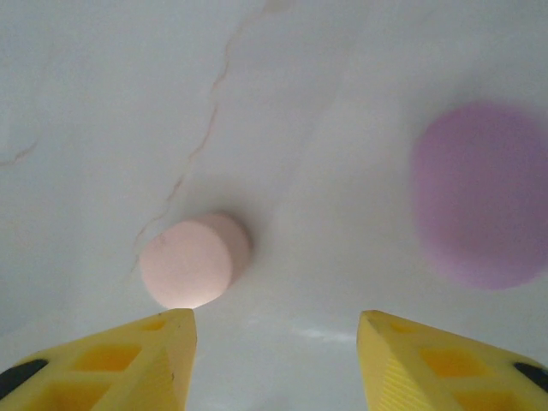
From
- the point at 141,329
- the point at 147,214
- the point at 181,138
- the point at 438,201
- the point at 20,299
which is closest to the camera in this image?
the point at 141,329

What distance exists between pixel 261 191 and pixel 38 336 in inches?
10.11

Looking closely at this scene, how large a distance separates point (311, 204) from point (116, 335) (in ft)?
0.32

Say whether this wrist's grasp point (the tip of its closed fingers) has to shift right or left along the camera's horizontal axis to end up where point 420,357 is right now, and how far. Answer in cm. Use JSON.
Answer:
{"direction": "right", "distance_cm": 2.8}

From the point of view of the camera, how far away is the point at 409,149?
129 millimetres

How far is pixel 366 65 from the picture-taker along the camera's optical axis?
0.421 ft

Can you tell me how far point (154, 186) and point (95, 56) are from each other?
7.9cm

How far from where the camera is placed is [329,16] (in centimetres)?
13.0

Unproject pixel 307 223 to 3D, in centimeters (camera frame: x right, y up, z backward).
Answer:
(1.6, -0.8, -15.4)

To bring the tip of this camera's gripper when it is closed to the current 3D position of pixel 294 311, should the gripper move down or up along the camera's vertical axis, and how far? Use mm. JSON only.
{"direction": "down", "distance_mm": 19}

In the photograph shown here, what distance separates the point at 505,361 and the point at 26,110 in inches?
10.83

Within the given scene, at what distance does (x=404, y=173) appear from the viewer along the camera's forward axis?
13.1 cm

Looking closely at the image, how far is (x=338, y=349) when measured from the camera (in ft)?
0.53

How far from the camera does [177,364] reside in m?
0.08

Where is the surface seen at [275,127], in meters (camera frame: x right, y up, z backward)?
(0.001, 0.035, -0.150)

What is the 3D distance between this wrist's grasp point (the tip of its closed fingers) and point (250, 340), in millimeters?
100

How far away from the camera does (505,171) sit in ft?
0.31

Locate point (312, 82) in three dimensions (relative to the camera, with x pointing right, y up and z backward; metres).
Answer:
(0.017, 0.051, -0.138)

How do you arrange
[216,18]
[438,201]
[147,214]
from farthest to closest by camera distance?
[147,214], [216,18], [438,201]

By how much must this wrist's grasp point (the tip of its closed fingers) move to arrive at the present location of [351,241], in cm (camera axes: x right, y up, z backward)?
(3.3, 1.8, -5.3)

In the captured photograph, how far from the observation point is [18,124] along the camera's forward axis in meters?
0.23

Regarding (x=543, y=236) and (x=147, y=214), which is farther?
(x=147, y=214)

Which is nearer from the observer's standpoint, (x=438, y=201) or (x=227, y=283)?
(x=438, y=201)

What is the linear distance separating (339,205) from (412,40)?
68 millimetres

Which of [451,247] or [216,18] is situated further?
[216,18]

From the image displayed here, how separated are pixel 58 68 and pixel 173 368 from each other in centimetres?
20.1

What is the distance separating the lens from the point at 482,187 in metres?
0.10
